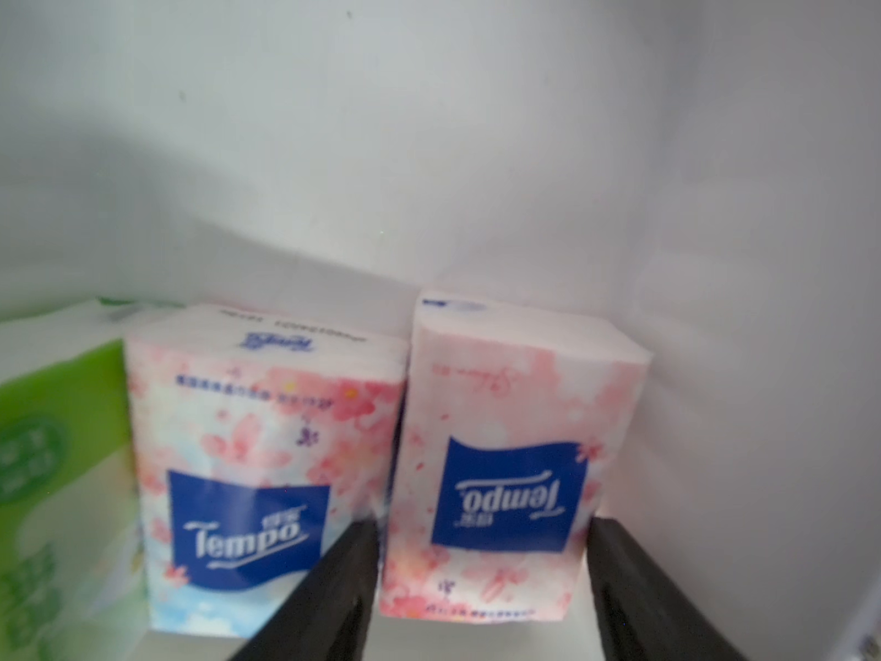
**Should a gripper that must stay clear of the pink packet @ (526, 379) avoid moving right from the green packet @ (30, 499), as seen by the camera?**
Yes

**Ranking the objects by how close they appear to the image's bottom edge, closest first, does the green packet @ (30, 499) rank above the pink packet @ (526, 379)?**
Yes

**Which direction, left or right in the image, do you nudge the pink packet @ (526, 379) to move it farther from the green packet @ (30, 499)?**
Right

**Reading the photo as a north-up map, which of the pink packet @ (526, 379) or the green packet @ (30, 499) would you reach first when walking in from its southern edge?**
The green packet

